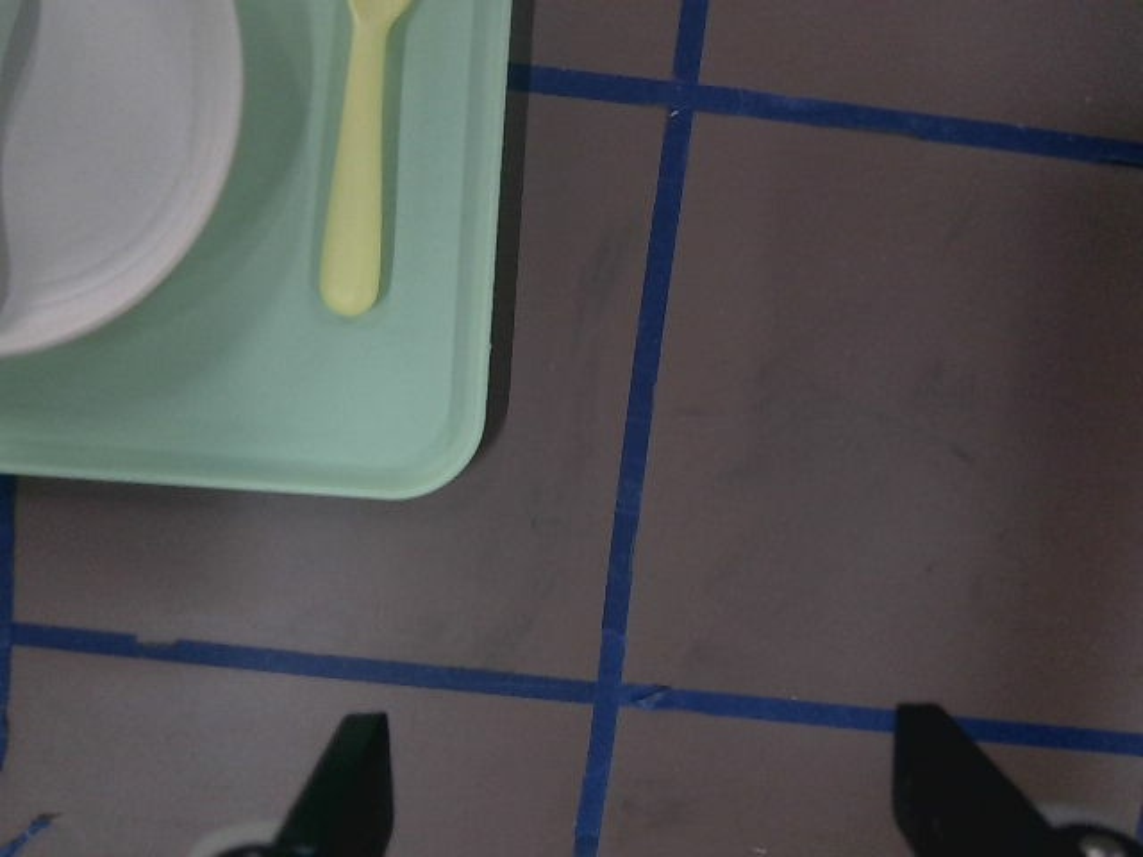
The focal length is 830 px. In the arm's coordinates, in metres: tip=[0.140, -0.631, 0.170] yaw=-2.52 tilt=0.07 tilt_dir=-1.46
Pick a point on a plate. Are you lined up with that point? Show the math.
Plate: pixel (125, 106)
Spot straight below the gripper: (594, 559)
Gap right in the picture ≈ -0.168 m
Gap up in the picture ≈ 0.176 m
Picture right, in the arm's axes = (cos(yaw), sin(yaw)) = (cos(-2.52), sin(-2.52)) = (-0.813, -0.582)
Picture up, in the arm's axes = (-sin(yaw), cos(yaw)) = (0.582, -0.813)
Move = gap right · picture right + gap up · picture up = -0.168 · (-0.813, -0.582) + 0.176 · (0.582, -0.813) = (0.239, -0.045) m
Goal = tip + move = (0.140, -0.631) + (0.239, -0.045) = (0.379, -0.676) m
Distance to move = √(0.239² + (-0.045)²) = 0.243 m
Lined up (within 0.02 m)? 0.243 ≥ 0.02, so no
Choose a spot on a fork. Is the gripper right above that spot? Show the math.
Fork: pixel (350, 254)
Spot straight below the gripper: (594, 559)
Gap right in the picture ≈ -0.089 m
Gap up in the picture ≈ 0.120 m
Picture right, in the arm's axes = (cos(yaw), sin(yaw)) = (cos(-2.52), sin(-2.52)) = (-0.813, -0.582)
Picture up, in the arm's axes = (-sin(yaw), cos(yaw)) = (0.582, -0.813)
Move = gap right · picture right + gap up · picture up = -0.089 · (-0.813, -0.582) + 0.120 · (0.582, -0.813) = (0.142, -0.046) m
Goal = tip + move = (0.140, -0.631) + (0.142, -0.046) = (0.282, -0.677) m
Distance to move = √(0.142² + (-0.046)²) = 0.149 m
Lined up (within 0.02 m)? 0.149 ≥ 0.02, so no
